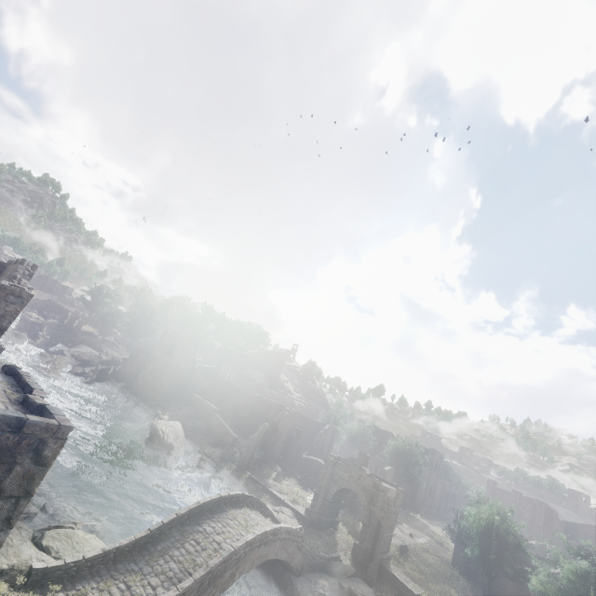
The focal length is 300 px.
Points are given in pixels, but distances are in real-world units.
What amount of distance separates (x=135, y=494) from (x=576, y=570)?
33477 mm

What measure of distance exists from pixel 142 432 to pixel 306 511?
70.2 ft

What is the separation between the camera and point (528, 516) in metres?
56.7

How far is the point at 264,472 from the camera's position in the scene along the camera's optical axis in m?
37.2

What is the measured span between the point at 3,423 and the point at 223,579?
13633 mm

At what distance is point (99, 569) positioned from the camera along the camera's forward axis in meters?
13.3

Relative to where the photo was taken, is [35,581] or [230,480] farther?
[230,480]

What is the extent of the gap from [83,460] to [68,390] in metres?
19.6

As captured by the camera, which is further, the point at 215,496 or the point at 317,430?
the point at 317,430

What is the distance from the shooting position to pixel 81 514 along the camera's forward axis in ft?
60.5

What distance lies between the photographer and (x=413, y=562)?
3006 centimetres

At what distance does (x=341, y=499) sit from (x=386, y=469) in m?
21.5

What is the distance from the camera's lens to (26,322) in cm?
6531

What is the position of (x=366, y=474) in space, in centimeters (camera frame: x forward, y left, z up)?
(2888, -663, -1710)

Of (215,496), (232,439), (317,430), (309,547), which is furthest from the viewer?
(317,430)

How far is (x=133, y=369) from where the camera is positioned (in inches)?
2040

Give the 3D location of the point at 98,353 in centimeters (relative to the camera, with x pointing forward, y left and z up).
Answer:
(5856, 3926, -1089)

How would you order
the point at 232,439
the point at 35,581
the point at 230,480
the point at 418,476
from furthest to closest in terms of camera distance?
the point at 418,476 > the point at 232,439 > the point at 230,480 > the point at 35,581

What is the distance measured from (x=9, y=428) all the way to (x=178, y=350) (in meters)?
47.1

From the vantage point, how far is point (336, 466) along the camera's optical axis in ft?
101

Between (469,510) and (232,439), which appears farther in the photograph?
(232,439)

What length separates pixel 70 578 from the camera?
12484mm

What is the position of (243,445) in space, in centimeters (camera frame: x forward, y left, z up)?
(4372, 799, -2165)
